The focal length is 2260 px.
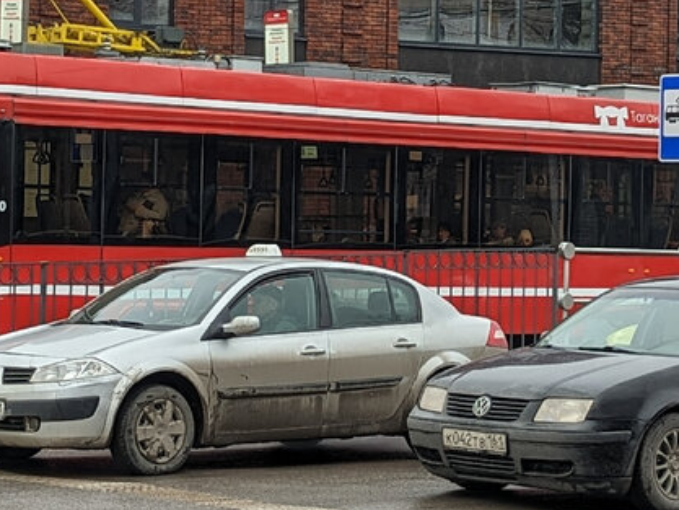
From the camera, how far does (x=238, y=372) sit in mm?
15627

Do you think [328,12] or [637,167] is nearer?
[637,167]

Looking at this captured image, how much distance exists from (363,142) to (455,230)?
188cm

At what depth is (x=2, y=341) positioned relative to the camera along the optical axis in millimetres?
15629

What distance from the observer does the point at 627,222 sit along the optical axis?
97.6ft

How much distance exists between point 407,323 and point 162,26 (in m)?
17.1

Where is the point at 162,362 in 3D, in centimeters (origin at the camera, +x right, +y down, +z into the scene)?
(-120, 72, 1523)

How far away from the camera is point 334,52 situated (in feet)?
117

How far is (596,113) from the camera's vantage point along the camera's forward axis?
96.9 ft

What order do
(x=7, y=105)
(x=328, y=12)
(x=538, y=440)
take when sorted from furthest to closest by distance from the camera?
1. (x=328, y=12)
2. (x=7, y=105)
3. (x=538, y=440)

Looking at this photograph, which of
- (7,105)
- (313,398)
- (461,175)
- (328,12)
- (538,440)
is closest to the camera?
(538,440)

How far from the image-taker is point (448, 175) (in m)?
27.6

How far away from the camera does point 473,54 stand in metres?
37.5

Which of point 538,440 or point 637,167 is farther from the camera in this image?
point 637,167

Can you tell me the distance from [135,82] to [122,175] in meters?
1.03

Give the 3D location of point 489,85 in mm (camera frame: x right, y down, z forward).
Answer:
(2524, -2853, 37948)

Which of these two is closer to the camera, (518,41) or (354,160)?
(354,160)

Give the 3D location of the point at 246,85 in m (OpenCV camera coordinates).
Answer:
(-1.05, -1.91, 25.45)

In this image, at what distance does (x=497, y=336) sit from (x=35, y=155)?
7534mm

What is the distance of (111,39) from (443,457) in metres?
13.6

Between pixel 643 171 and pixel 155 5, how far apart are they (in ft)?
26.7

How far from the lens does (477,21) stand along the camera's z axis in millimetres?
37824

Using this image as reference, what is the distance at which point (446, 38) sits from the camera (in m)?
37.4
